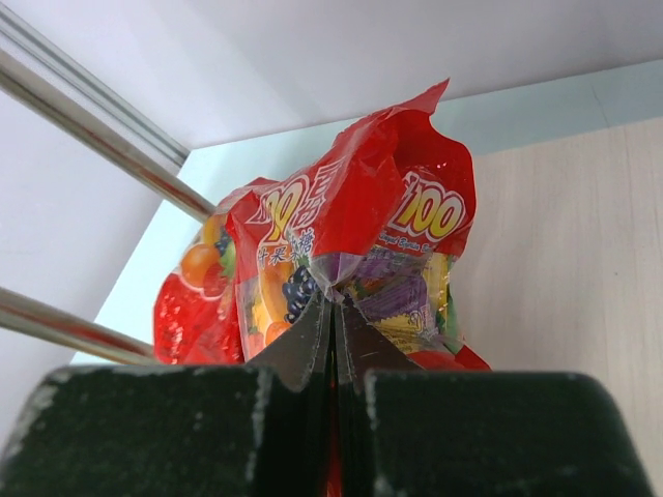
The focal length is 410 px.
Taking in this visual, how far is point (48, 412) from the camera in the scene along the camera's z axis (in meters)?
0.03

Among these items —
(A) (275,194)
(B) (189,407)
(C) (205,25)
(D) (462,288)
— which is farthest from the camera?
(C) (205,25)

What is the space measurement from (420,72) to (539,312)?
29.8 cm

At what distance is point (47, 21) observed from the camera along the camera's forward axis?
56.5 centimetres

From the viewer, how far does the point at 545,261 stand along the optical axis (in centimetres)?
22.6

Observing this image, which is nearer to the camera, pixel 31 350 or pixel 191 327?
pixel 191 327

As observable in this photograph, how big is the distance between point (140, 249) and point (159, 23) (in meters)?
0.37

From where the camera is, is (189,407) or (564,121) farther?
(564,121)

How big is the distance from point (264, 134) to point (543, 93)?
41.0cm

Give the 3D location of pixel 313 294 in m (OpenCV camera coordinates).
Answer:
(-0.008, 0.015, 0.137)

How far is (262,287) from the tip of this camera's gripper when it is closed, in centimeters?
3.3

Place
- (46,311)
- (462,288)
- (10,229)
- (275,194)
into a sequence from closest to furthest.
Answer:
1. (275,194)
2. (462,288)
3. (46,311)
4. (10,229)

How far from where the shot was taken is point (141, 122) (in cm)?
73.2

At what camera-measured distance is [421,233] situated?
0.15m

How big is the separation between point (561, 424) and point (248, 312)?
15.4 centimetres

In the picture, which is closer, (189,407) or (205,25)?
(189,407)

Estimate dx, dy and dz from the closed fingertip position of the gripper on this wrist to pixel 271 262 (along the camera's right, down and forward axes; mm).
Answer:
(-25, -12, 13)

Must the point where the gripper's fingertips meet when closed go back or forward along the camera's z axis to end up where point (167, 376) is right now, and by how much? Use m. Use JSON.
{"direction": "back", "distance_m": 0.115}

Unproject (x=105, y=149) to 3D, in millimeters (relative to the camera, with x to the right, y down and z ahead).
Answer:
(-205, -90, 357)

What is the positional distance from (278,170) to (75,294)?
432 millimetres

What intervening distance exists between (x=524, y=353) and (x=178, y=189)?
1.136 ft

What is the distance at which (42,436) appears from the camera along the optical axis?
0.103 ft

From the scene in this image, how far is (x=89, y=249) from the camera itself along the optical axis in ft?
2.31

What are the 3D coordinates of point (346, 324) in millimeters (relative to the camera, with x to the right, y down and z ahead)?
(3, 19, 105)

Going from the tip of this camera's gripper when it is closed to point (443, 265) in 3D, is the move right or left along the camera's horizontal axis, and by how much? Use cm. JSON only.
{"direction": "right", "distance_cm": 4.4}

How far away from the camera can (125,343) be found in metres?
0.35

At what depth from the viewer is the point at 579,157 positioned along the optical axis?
24.4cm
